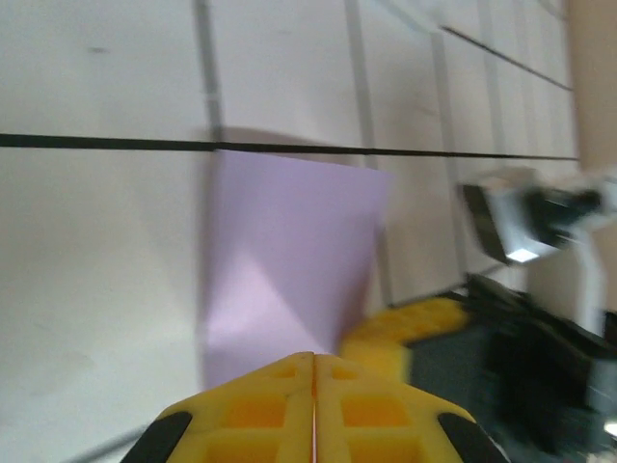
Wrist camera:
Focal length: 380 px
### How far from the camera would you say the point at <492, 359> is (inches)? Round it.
7

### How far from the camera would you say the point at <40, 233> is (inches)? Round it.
4

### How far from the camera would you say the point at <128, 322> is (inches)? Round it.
5

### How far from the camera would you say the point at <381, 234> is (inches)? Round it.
9

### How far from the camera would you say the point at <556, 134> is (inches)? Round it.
19

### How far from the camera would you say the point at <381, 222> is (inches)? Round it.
9

